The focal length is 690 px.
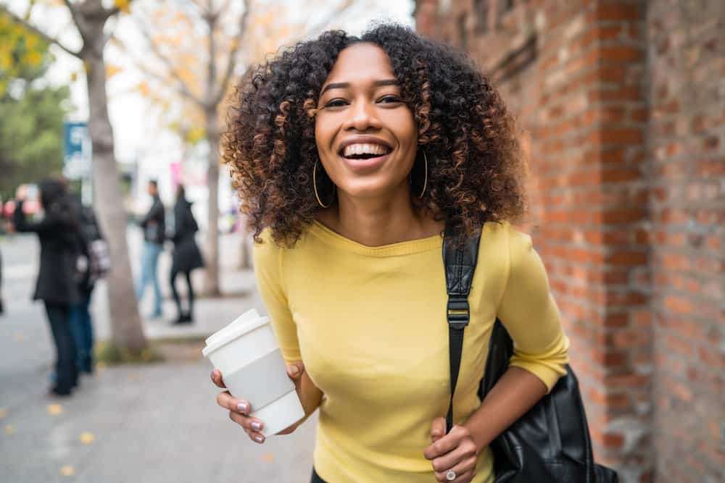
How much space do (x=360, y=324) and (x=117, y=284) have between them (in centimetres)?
625

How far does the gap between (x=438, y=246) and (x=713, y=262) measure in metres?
1.66

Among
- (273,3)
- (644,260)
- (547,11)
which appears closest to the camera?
(644,260)

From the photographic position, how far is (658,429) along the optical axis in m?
3.41

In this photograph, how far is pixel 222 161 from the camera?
205cm

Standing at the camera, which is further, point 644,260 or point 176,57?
point 176,57

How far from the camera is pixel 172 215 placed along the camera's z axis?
10.6 metres

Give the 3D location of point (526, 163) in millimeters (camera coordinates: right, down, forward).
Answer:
(478, -228, 2012)

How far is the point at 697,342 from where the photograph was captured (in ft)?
9.77

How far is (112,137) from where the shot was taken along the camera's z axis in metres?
7.36

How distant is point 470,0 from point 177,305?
5.97m

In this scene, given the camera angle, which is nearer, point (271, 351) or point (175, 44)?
point (271, 351)

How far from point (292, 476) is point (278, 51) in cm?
312

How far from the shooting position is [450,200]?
178 centimetres

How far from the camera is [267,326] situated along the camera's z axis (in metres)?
1.64

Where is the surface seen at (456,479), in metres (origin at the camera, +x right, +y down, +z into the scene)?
(0.22, 0.57, 1.65)

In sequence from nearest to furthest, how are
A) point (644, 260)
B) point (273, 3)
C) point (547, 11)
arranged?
point (644, 260), point (547, 11), point (273, 3)

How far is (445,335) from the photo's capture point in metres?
1.68

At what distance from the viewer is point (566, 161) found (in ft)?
12.4

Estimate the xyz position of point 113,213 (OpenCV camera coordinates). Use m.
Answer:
(-2.67, -0.30, 7.39)

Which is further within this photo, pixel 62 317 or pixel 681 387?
pixel 62 317

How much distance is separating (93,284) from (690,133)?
18.7 feet

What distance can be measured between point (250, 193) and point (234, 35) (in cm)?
1116
